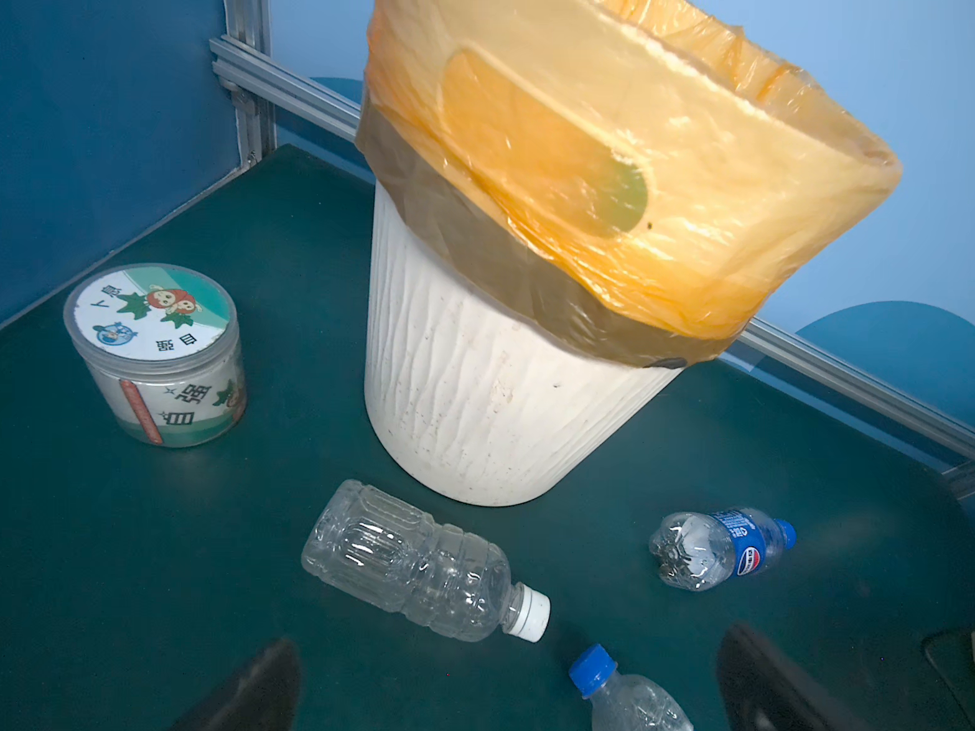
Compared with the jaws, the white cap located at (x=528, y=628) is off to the right.
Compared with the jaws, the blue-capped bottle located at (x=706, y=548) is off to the right.
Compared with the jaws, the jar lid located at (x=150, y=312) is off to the left.
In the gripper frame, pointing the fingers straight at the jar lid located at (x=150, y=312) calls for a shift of 207 mm left and 21 mm up.
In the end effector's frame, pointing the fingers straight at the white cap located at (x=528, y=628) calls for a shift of 17 mm right and 158 mm down.
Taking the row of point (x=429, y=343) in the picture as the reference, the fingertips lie below it.
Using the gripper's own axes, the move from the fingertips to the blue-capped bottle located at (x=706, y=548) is 169 mm right, 168 mm down and 194 mm forward.
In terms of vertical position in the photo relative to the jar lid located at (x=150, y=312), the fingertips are further down.
